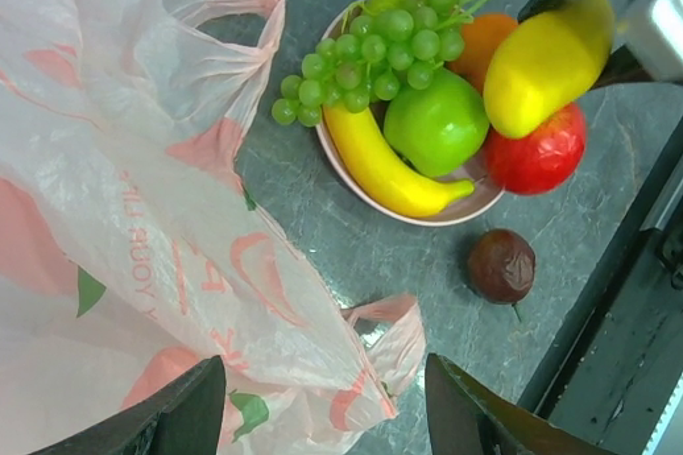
### If this camera image were flipped horizontally once, which side of the banana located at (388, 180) would the plum be on: left or right?
a) left b) right
a

### From the camera's view, if the gripper moved a little rightward, would the space between it and the plum get smaller or larger?
a) smaller b) larger
a

### One person says the banana is left of the red apple in the camera view; another says right. Which word did the mistaken person use: right or left?
a) left b) right
b

### In a 1x2 grid whose cells are indexed by increasing x, which cell contains the red apple, column 1 or column 0?
a) column 1 b) column 0
a

